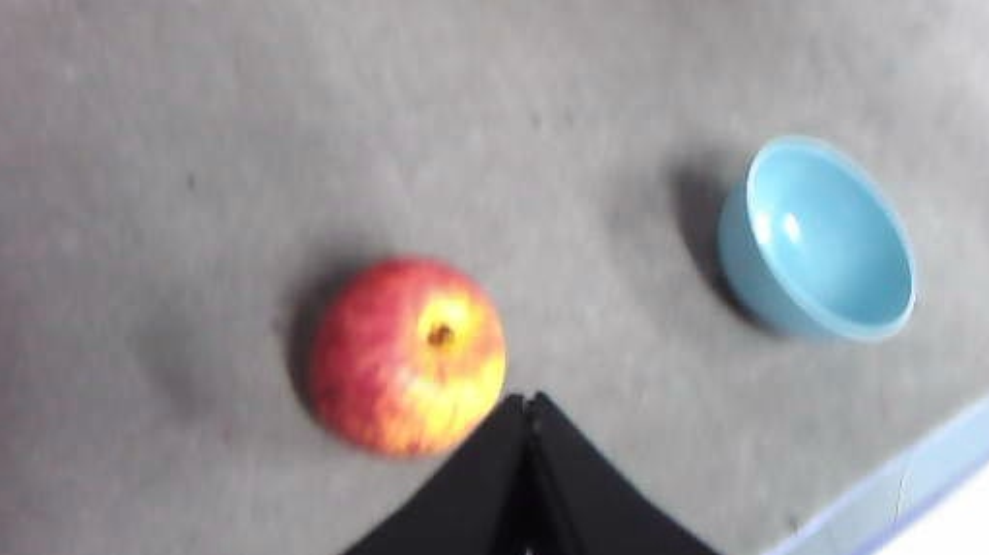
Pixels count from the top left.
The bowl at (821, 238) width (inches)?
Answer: 4.3 in
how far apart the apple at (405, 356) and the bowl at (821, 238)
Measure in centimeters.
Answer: 29.9 cm
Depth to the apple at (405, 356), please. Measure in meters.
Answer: 0.341 m
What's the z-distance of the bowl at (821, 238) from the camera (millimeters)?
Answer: 532 mm
